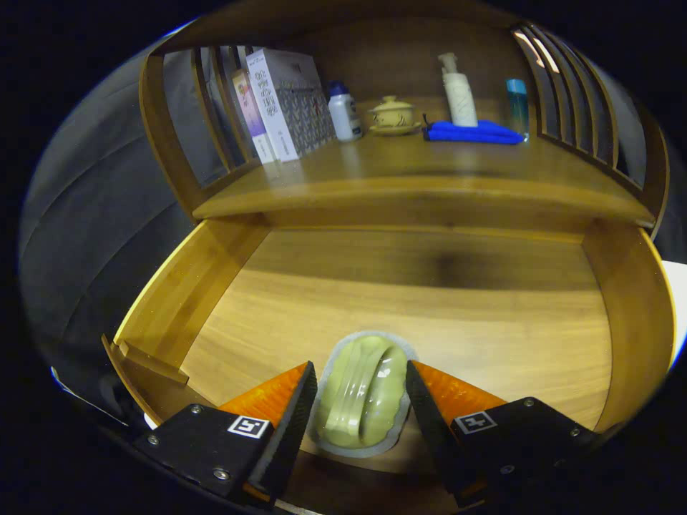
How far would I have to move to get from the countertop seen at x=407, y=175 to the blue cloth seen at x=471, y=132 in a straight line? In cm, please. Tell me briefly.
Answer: ~17.5 centimeters
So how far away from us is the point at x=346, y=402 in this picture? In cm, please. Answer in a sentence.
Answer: I'd say 11.6 centimeters.
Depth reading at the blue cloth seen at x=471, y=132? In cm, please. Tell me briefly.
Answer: Roughly 23.8 centimeters from the viewpoint.
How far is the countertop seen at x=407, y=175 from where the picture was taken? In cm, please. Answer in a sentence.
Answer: I'd estimate 18.0 centimeters.
